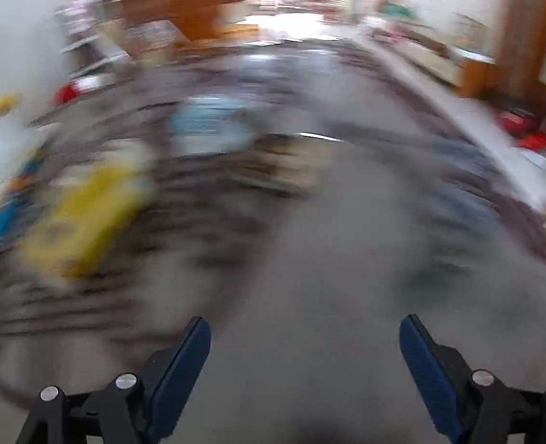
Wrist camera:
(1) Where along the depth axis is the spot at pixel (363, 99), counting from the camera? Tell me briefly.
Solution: 358 millimetres or so.
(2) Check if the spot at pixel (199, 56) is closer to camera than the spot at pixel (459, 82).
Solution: Yes
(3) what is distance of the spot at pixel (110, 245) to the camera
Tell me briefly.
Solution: Approximately 234 millimetres.
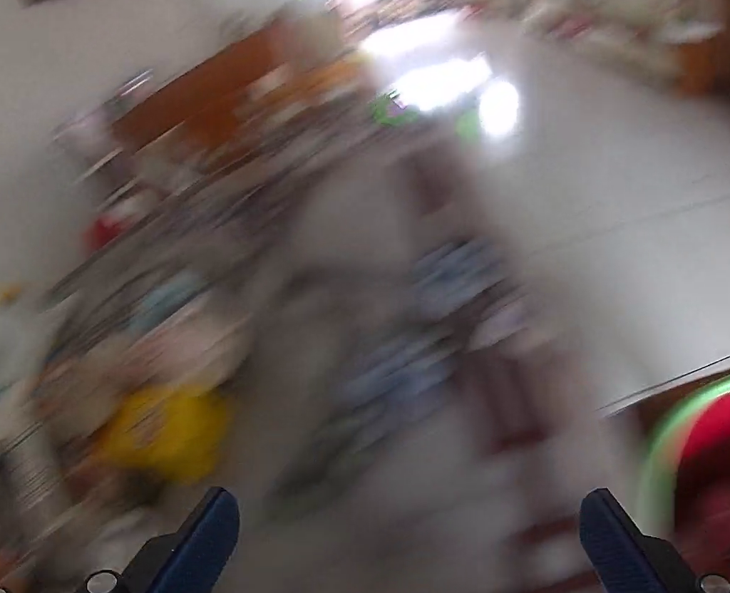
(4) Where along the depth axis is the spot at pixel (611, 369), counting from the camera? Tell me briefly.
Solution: 961 millimetres or so.
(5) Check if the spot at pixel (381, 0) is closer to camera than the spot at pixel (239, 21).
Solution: No
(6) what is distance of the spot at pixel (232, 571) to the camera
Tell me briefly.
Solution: Approximately 221 millimetres.
